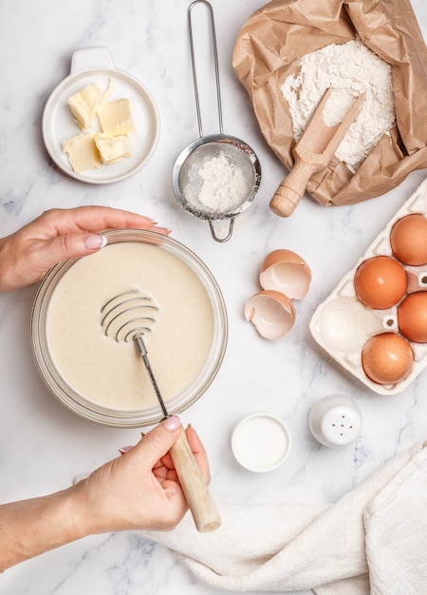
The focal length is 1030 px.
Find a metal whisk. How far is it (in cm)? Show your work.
Location: (134, 327)
Edges: (120, 293), (212, 530)
Size in pixels = √((212 − 120)² + (530 − 293)²) = 254 px
Real size ≈ 22.2 cm
Distance from the camera = focal length × real size ÷ size in pixels = 1030 × 22.2 ÷ 254 = 90.0 cm
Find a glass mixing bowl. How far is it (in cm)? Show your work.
Location: (95, 360)
Edges: (47, 385), (211, 273)
Size in pixels = √((211 − 47)² + (385 − 273)²) = 199 px
Real size ≈ 17.5 cm
Distance from the camera = focal length × real size ÷ size in pixels = 1030 × 17.5 ÷ 199 = 90.6 cm
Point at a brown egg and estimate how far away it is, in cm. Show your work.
Location: (387, 358)
Edges: (362, 358), (413, 358)
Size in pixels = 413 − 362 = 51 px
Real size ≈ 4.7 cm
Distance from the camera = focal length × real size ÷ size in pixels = 1030 × 4.7 ÷ 51 = 94.9 cm
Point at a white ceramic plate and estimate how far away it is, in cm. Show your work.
Location: (120, 88)
Edges: (79, 49), (120, 179)
Size in pixels = √((120 − 79)² + (179 − 49)²) = 136 px
Real size ≈ 12.9 cm
Distance from the camera = focal length × real size ÷ size in pixels = 1030 × 12.9 ÷ 136 = 97.7 cm
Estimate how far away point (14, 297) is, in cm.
98.8
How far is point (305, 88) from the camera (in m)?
0.974
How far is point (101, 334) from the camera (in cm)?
90.3
